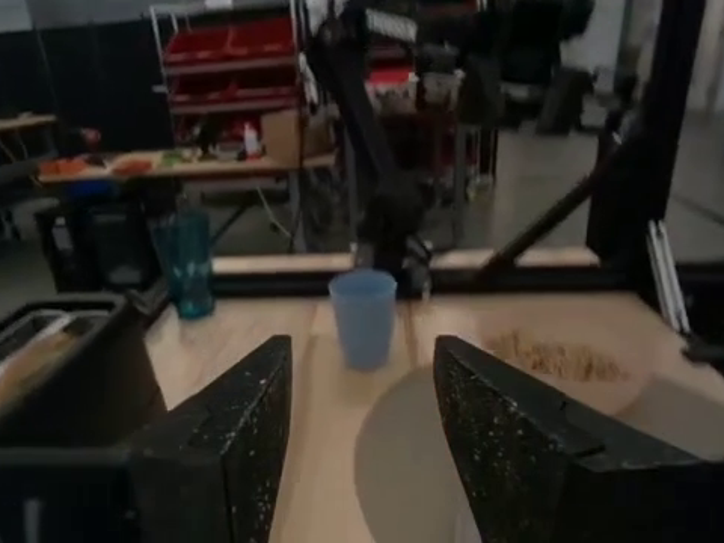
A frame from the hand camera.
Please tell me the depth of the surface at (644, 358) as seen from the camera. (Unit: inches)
21.8 inches.
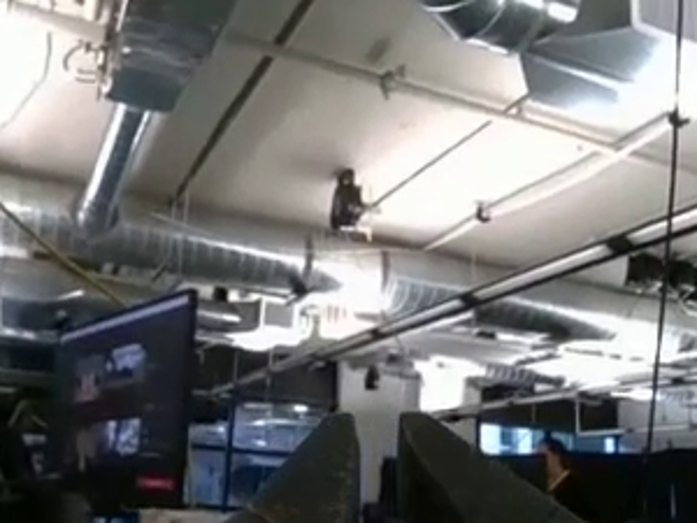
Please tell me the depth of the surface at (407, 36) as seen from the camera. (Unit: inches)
120.2 inches.
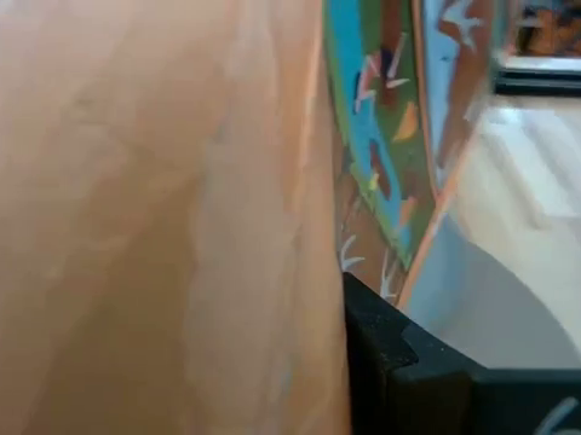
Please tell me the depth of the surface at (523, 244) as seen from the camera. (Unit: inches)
15.7 inches.
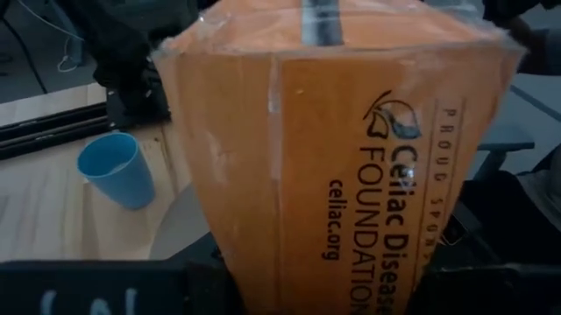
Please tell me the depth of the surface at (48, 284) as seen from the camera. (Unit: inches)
1.3 inches.
